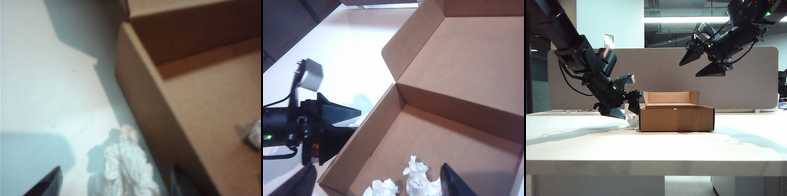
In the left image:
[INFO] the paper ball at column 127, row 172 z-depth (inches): 4
